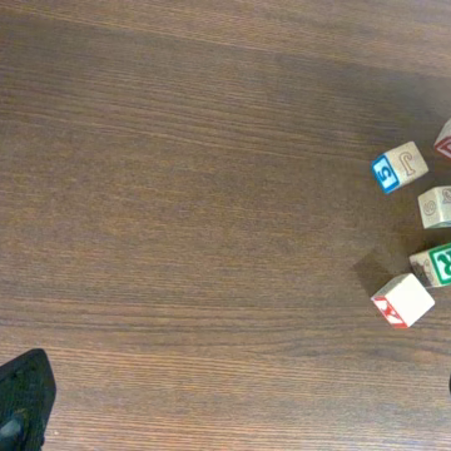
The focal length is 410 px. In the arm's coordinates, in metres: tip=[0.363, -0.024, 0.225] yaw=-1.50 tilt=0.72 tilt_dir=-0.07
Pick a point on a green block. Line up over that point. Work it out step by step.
Green block: at (447, 257)
Spot straight below the gripper: (217, 342)
Offset right in the picture ≈ 0.183 m
Offset up in the picture ≈ 0.069 m
Picture right, in the arm's axes = (cos(yaw), sin(yaw)) = (cos(-1.50), sin(-1.50)) = (0.071, -0.997)
Picture up, in the arm's axes = (-sin(yaw), cos(yaw)) = (0.997, 0.071)
Move = offset right * picture right + offset up * picture up = 0.183 * (0.071, -0.997) + 0.069 * (0.997, 0.071) = (0.082, -0.178) m
Goal = tip + move = (0.363, -0.024) + (0.082, -0.178) = (0.445, -0.202) m
Length of the move = sqrt(0.082^2 + (-0.178)^2) = 0.196 m
Already lined up (within 0.02 m)? 0.196 >= 0.02, so no
